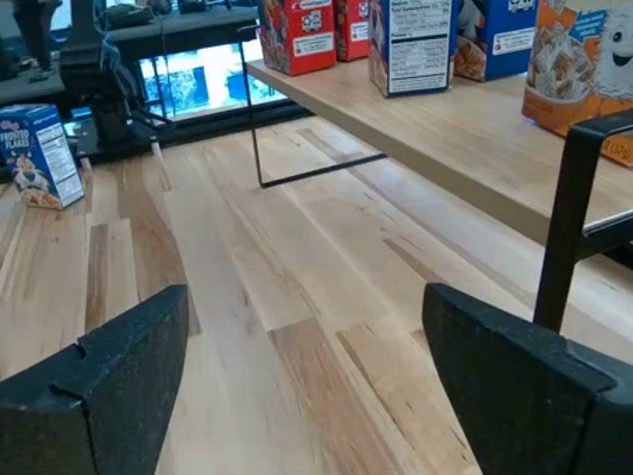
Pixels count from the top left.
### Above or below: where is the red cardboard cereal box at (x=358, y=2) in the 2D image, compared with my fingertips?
Above

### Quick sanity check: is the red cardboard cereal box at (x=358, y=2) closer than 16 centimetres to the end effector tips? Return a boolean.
False

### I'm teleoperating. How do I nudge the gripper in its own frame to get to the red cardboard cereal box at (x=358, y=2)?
Right: 6.5 centimetres, up: 9.8 centimetres, forward: 33.4 centimetres

